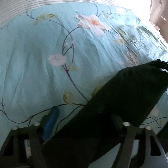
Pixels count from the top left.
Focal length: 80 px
further back: the light blue floral bedspread at (43, 60) or the spot at pixel (93, 113) ... The light blue floral bedspread at (43, 60)
shallower of the spot at pixel (140, 51) and the spot at pixel (122, 83) ... The spot at pixel (122, 83)
the spot at pixel (49, 36) depth (from camera) ... 17.0 centimetres
straight-line distance the light blue floral bedspread at (43, 60) to the spot at pixel (49, 36) ... 8.1 centimetres
the spot at pixel (47, 64)/the spot at pixel (45, 123) farther from lens ... The spot at pixel (47, 64)
the spot at pixel (30, 124) camera distance ... 10.7 centimetres
